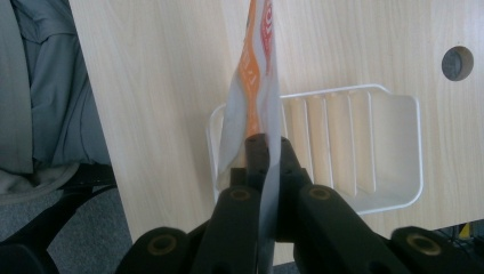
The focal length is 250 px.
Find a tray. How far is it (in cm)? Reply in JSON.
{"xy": [394, 148], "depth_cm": 29.8}
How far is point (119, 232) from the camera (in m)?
1.041
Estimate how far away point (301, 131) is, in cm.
32.1
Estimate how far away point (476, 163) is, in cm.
38.4
